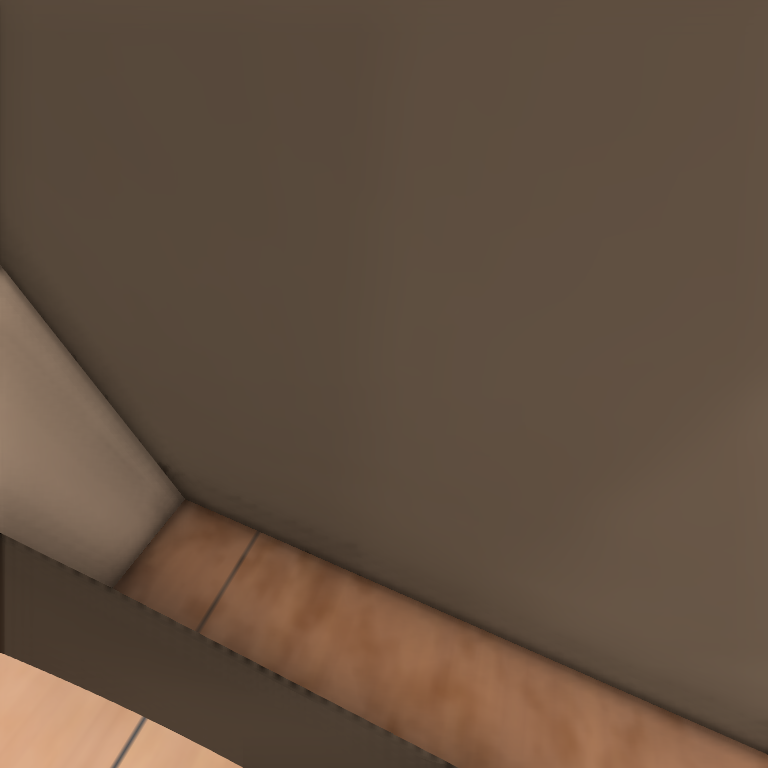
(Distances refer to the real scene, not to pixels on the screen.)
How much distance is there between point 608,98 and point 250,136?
0.087 metres

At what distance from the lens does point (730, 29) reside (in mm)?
58

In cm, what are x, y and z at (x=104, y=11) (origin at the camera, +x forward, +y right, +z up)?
(8.9, -7.1, 9.4)

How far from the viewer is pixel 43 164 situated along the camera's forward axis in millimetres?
132

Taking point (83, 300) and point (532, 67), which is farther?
point (83, 300)

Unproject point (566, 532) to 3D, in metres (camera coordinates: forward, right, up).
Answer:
(0.177, 0.092, -0.075)

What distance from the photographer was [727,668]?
218 mm

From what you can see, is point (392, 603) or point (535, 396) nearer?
point (535, 396)

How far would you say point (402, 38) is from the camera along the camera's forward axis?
73mm

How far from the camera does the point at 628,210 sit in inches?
3.11

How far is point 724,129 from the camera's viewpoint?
6.6 cm

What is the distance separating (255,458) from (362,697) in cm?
23.9

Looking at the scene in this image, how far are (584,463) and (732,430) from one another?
45mm

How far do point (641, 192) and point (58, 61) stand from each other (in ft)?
0.531

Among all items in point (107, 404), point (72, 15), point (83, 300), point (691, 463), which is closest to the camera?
point (72, 15)

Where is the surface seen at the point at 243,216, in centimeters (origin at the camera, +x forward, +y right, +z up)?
(11.6, -4.7, 5.6)

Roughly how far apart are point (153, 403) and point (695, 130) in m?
0.297

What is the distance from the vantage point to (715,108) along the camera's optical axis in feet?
0.211

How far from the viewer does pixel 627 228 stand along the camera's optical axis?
3.21 inches

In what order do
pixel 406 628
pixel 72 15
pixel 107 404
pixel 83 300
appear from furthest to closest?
1. pixel 406 628
2. pixel 107 404
3. pixel 83 300
4. pixel 72 15

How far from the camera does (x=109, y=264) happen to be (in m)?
0.159

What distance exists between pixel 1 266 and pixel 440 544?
31.0 cm

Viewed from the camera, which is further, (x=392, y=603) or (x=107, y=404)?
(x=392, y=603)
